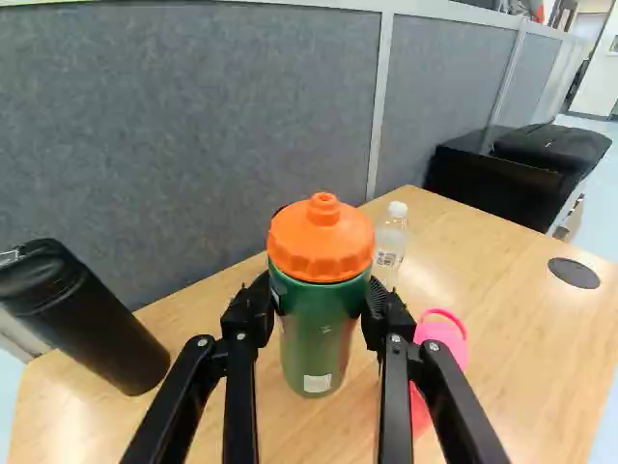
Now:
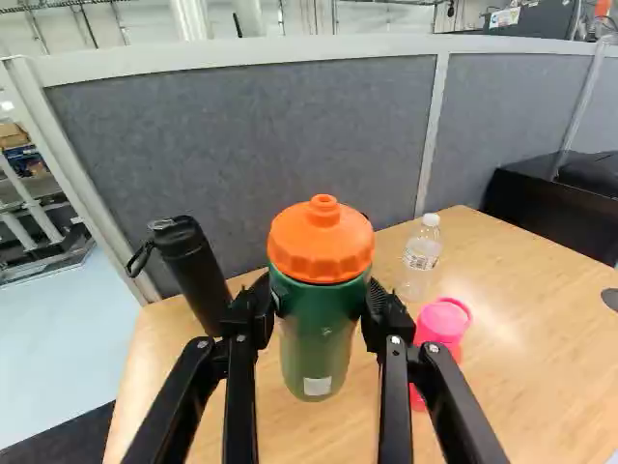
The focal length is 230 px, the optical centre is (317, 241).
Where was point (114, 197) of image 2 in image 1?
out of view
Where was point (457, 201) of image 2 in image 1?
[404, 181]
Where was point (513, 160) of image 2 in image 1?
[451, 137]
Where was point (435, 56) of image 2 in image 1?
[380, 15]
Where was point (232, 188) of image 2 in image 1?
[134, 184]
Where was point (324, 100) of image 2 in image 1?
[253, 59]
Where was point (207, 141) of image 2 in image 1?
[78, 116]
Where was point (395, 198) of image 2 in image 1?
[346, 182]
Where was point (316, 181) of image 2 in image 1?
[254, 167]
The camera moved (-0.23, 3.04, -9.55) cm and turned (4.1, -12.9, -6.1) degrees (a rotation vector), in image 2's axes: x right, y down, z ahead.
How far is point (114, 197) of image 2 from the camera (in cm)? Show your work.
Same point in image 1: out of view, so can't triangulate
Depth ≈ 45.4 cm
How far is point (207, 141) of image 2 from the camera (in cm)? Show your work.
Same point in image 1: (78, 116)
Lens distortion: too large to triangulate
Depth ≈ 47.4 cm
